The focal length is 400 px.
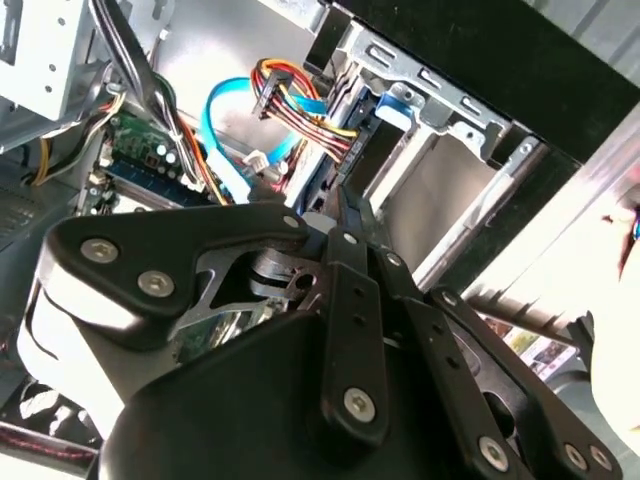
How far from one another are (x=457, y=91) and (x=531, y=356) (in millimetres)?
409

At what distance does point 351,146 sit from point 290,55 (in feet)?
0.554

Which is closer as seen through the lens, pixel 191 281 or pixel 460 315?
pixel 191 281

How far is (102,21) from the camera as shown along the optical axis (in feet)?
0.631

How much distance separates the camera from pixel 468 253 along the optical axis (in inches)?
7.82

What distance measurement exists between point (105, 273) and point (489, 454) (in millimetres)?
72

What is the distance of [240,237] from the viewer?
0.097 metres

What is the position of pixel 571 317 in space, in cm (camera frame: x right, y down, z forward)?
(28.7, 9.1, 44.6)

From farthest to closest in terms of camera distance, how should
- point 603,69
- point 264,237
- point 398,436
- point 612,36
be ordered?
point 612,36 → point 603,69 → point 264,237 → point 398,436

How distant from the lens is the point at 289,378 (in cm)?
7.1

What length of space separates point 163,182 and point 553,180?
0.959 feet

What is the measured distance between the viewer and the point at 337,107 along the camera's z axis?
205 millimetres

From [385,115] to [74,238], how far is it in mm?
142

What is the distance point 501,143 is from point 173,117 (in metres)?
0.204

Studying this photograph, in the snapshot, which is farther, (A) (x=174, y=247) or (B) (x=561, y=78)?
(B) (x=561, y=78)

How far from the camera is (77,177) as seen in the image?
0.363 metres

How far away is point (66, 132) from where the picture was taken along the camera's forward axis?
1.103 feet

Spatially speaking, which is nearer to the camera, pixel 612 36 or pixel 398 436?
pixel 398 436

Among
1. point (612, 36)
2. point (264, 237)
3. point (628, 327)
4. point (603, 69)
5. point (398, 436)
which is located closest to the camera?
point (398, 436)

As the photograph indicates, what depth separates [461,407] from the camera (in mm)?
72

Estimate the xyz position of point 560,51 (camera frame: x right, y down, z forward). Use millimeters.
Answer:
(95, -73, 153)

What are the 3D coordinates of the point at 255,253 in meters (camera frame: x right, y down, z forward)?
(-0.017, 0.004, 0.108)

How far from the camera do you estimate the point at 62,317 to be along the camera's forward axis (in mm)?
69
